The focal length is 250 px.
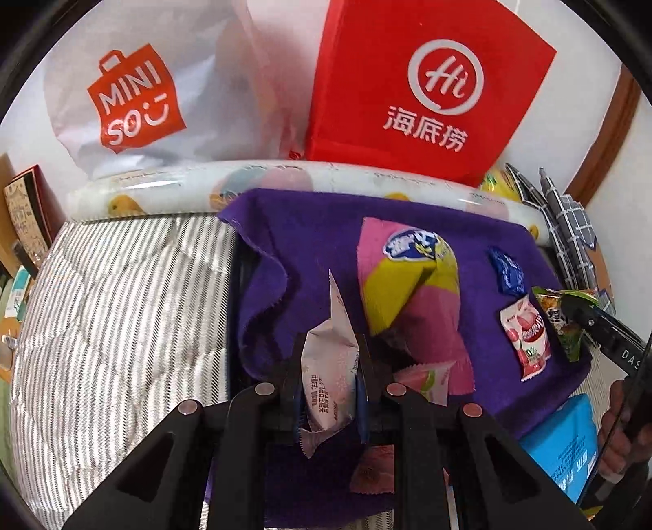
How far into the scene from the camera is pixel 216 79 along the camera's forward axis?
0.127 metres

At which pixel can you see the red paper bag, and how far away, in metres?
(428, 86), 0.174 metres

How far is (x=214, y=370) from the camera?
13.3 cm

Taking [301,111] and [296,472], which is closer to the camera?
[296,472]

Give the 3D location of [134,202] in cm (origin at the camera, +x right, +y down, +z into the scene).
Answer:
(-16.8, -6.4, 15.8)

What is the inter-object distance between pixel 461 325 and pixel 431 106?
0.688 feet

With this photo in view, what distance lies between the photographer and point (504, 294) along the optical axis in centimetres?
21.2

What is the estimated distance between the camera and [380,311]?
0.395ft

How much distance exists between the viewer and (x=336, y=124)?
211 millimetres

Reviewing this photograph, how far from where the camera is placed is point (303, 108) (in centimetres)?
26.8

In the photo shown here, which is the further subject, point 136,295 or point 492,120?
point 492,120

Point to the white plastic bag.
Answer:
(135, 102)

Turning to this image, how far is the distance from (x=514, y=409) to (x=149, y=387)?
0.269 meters

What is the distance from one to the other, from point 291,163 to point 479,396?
23.5 centimetres

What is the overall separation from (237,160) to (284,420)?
0.209 m

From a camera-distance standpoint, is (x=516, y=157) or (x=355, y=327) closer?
(x=355, y=327)

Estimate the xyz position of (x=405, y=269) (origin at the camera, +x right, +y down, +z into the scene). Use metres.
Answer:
(0.038, -0.004, 0.126)

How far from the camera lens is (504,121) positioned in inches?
7.56

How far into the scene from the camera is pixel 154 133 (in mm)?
142
